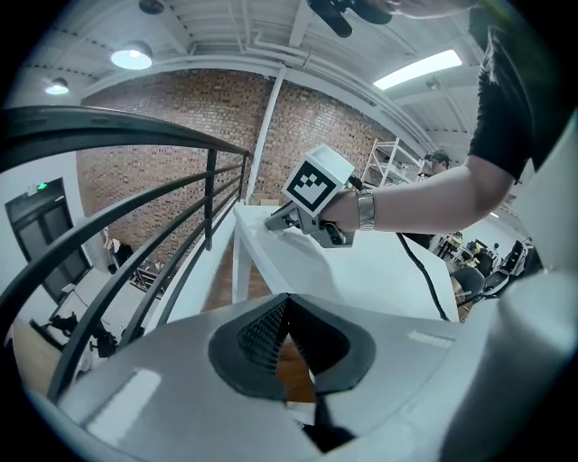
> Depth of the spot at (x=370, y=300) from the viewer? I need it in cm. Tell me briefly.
The spot at (x=370, y=300) sits 18.9 centimetres from the camera.
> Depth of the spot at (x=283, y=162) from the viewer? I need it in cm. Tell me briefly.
The spot at (x=283, y=162) sits 230.4 centimetres from the camera.
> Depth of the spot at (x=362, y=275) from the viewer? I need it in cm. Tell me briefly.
The spot at (x=362, y=275) sits 24.4 centimetres from the camera.
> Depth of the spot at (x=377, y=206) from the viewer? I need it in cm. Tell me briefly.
The spot at (x=377, y=206) sits 16.4 centimetres from the camera.
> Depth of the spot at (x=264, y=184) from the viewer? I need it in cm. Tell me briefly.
The spot at (x=264, y=184) sits 243.3 centimetres from the camera.
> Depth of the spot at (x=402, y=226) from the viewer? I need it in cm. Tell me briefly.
The spot at (x=402, y=226) sits 15.4 centimetres from the camera.
